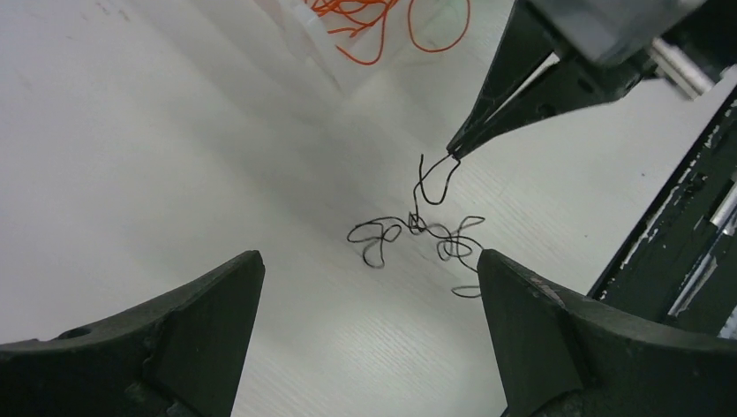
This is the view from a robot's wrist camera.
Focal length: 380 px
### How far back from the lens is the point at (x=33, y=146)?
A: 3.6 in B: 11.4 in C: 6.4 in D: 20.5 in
B

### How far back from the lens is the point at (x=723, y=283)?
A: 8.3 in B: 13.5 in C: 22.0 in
B

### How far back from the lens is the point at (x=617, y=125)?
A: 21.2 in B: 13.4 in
B

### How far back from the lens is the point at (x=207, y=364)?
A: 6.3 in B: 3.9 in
B

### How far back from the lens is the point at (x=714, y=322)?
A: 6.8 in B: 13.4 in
B

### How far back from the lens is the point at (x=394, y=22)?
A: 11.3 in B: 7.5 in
A

